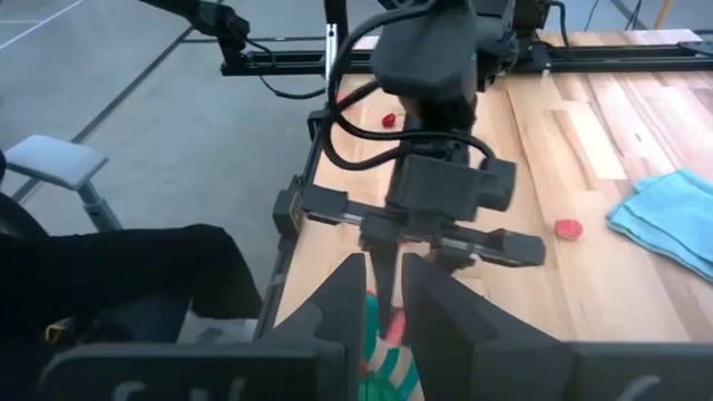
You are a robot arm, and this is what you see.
**The spot at (664, 40) vs the spot at (640, 28), which is nearer the lens?
[A] the spot at (640, 28)
[B] the spot at (664, 40)**
B

**How far from the camera would you say the spot at (601, 219) is?
[A] 907 mm
[B] 1705 mm
[C] 483 mm
[D] 257 mm**
C

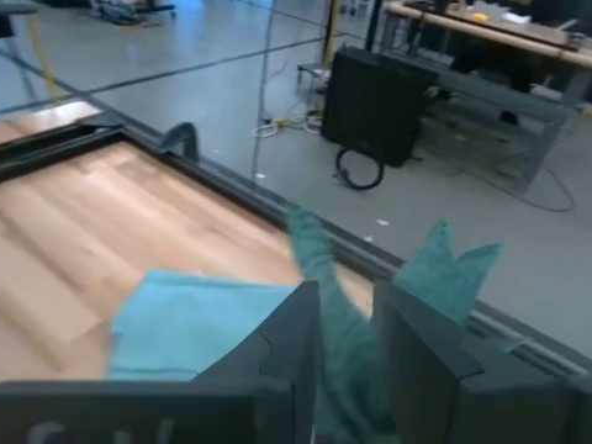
**The spot at (74, 209) vs the spot at (468, 206), which is nearer the lens?
[A] the spot at (468, 206)
[B] the spot at (74, 209)**
B

**How far from the camera would you say the spot at (149, 179) is?
[A] 645 mm
[B] 339 mm
[C] 1227 mm
[D] 179 mm**
A

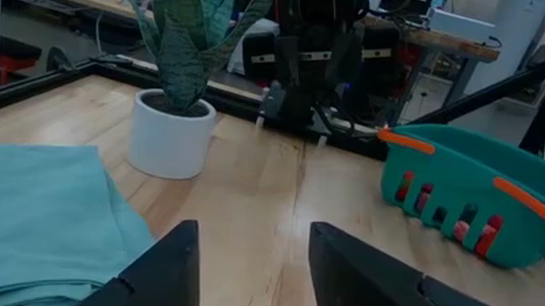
**The spot at (541, 199) vs the spot at (91, 85), which is nearer the lens?
[A] the spot at (91, 85)
[B] the spot at (541, 199)**
B

**How far from the camera would you say the spot at (143, 294) is?
[A] 43 mm
[B] 148 mm
[C] 65 mm
[D] 98 mm**
C

